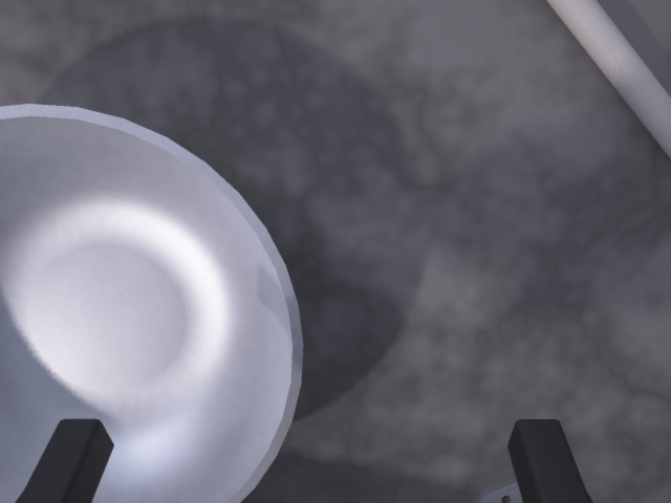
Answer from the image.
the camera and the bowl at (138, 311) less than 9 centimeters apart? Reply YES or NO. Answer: NO
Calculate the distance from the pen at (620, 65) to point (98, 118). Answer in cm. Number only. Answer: 16.0
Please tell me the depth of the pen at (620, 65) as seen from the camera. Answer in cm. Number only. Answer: 16.1
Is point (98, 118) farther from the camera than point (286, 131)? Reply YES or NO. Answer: NO
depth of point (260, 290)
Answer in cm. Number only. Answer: 15.4
